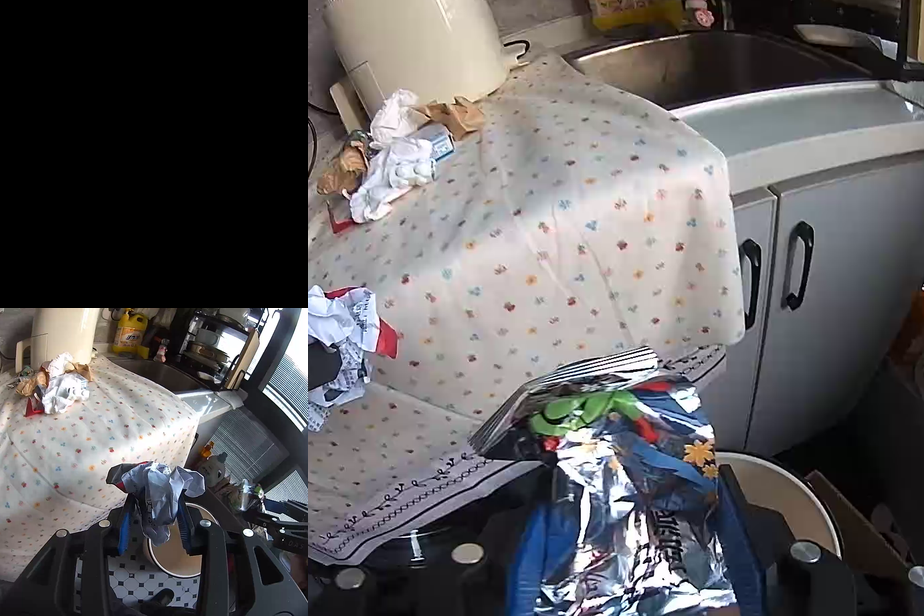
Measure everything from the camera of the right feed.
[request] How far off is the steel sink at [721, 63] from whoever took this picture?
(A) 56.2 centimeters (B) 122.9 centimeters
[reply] A
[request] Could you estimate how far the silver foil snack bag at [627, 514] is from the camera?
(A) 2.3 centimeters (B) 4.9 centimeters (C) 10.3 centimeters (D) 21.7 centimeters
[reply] C
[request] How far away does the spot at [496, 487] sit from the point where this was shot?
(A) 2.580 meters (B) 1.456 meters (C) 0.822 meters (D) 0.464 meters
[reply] D
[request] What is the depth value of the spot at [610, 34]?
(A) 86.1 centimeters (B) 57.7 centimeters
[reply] B
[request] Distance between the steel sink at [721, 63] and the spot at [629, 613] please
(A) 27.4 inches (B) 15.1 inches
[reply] A
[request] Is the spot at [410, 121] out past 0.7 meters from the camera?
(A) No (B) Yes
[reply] A
